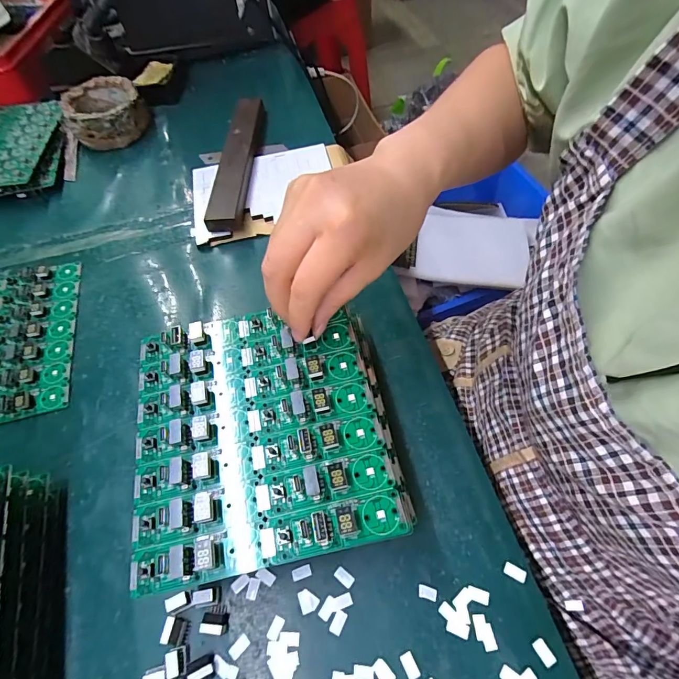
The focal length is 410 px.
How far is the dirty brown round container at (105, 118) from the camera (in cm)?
48.1
